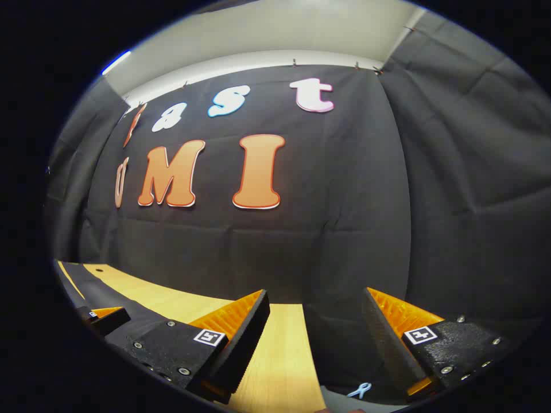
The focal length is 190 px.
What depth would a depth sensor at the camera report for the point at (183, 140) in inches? Around 27.2 inches
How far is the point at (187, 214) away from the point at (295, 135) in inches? Around 20.4 inches
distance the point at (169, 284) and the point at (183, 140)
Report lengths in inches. Around 26.7 inches
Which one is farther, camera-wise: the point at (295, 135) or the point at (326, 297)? The point at (295, 135)
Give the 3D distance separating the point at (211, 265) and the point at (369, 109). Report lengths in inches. Around 37.5 inches
